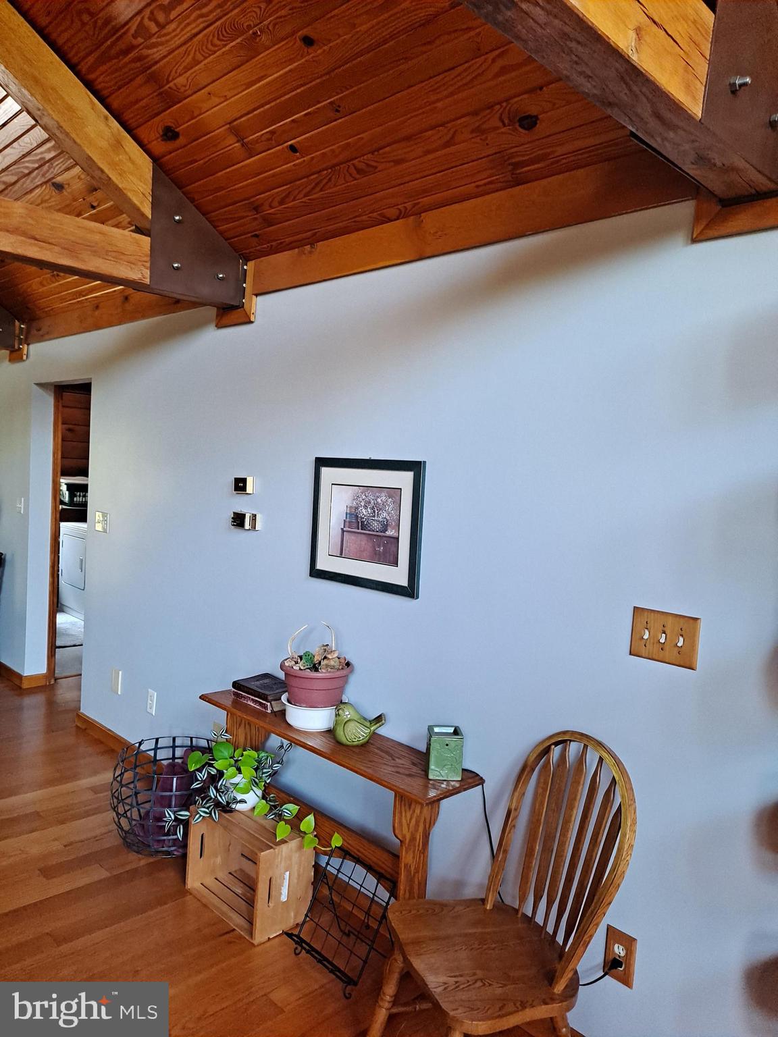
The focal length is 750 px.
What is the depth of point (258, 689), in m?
2.960
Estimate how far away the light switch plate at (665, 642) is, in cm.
192.6
